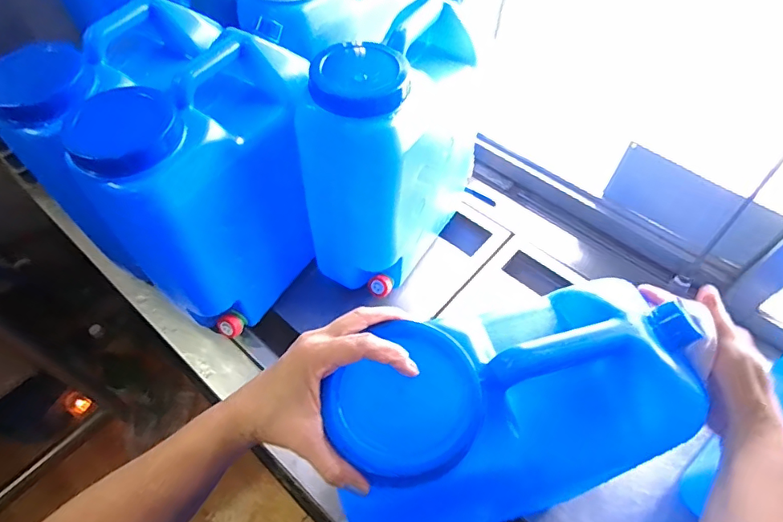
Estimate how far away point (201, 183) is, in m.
0.655
